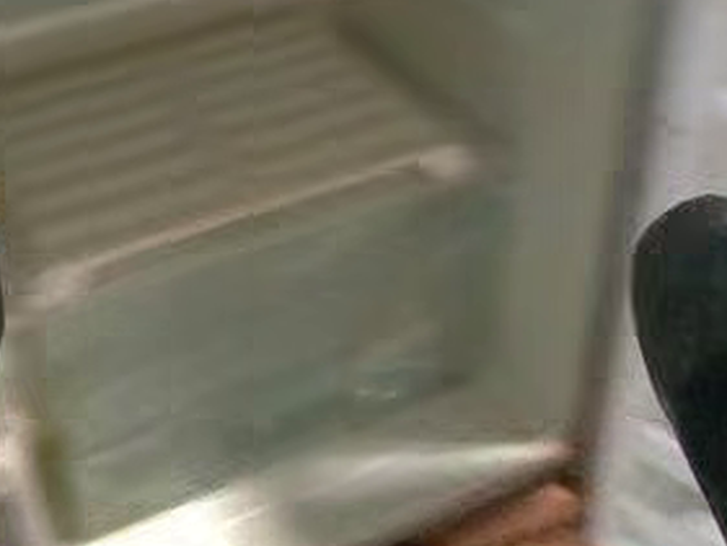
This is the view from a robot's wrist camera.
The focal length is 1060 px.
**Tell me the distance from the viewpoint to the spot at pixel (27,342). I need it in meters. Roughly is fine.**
The camera is 0.60 m from the spot at pixel (27,342).

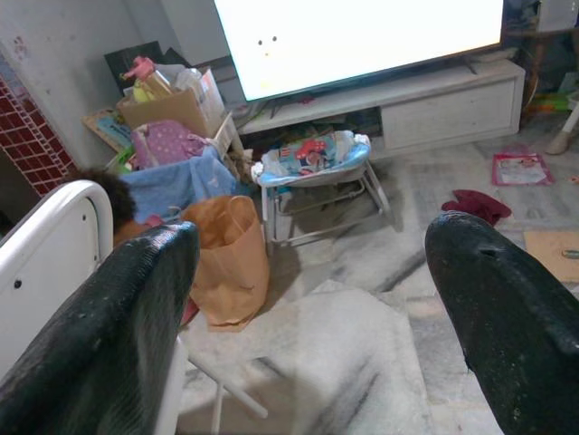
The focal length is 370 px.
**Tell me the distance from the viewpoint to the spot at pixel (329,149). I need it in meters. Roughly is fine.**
The camera is 1.52 m from the spot at pixel (329,149).

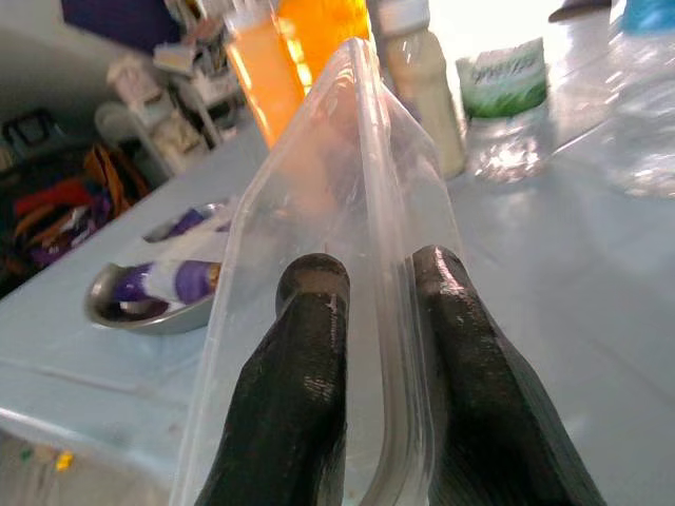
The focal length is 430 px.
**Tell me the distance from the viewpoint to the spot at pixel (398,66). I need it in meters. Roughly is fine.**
The camera is 0.31 m from the spot at pixel (398,66).

